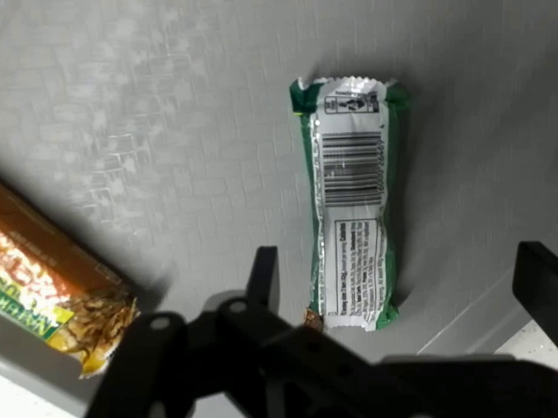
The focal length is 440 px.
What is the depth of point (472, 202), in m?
0.222
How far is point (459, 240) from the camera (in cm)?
23.0
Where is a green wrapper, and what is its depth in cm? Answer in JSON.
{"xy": [346, 107], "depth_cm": 18.0}
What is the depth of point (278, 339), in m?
0.094
